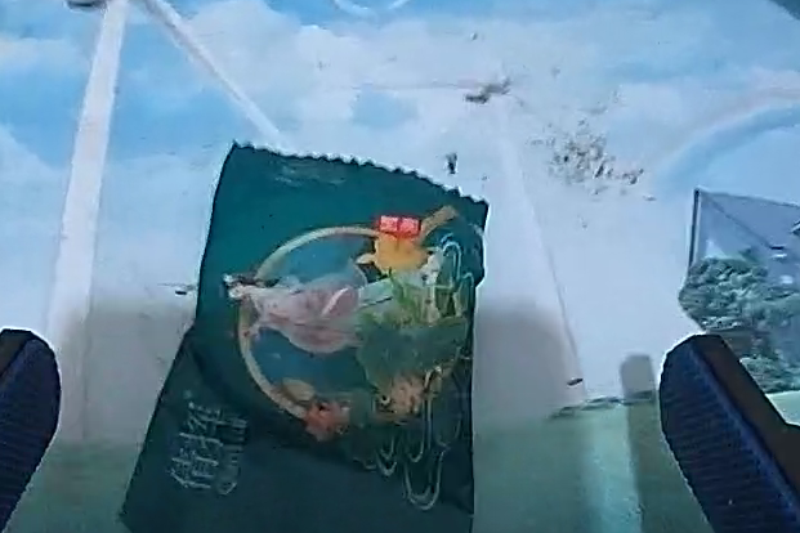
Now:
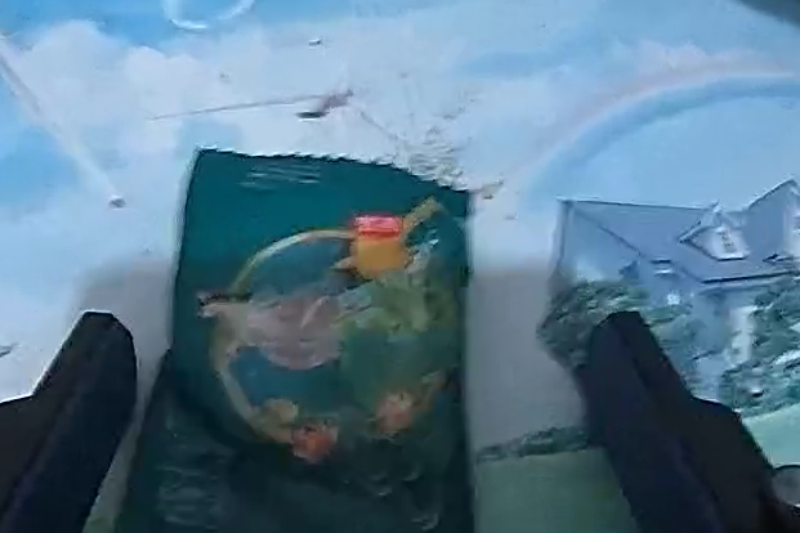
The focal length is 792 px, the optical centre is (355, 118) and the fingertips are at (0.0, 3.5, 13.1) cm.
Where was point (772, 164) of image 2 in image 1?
out of view
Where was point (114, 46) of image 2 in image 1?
[282, 21]
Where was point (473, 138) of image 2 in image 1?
[615, 131]
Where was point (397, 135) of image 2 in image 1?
[553, 123]
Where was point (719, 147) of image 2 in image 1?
out of view
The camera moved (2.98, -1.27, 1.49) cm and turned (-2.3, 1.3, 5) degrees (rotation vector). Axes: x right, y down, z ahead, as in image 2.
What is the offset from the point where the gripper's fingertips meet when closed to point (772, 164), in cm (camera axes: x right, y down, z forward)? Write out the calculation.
Same point in image 1: out of view, so can't triangulate
Depth by eye ≈ 14.7 cm
Right of the camera ≈ 8.6 cm
Down from the camera ≈ 0.9 cm
From the fingertips = (right, down, depth) - fingertips = (8.6, 0.9, 14.7) - (0.0, 3.5, 13.1) = (8.6, -2.6, 1.6) cm
Is that point where the fingertips would close? no
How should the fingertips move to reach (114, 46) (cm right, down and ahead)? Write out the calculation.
Same point in image 1: (282, 21)
Lens distortion: small
Without the rotation = (282, 21) rotated by (2.3, -1.3, -5) degrees = (254, -4)
Disparity in x = 254 - 114 = 140 px
Pixels from centre = 254 - 355 = -101 px
Depth = (focal length * move right - pixels from centre * move ahead) / disparity = (792 * 2.98 - (-101) * 1.49) / 140 = (2360.16 - (-150.49)) / 140 = 2510.65 / 140 = 17.9 cm
Right of the camera ≈ -5.7 cm
Down from the camera ≈ -1.7 cm
From the fingertips = (right, down, depth) - fingertips = (-5.7, -1.7, 17.9) - (0.0, 3.5, 13.1) = (-5.7, -5.2, 4.8) cm
Is that point where the fingertips would close? no
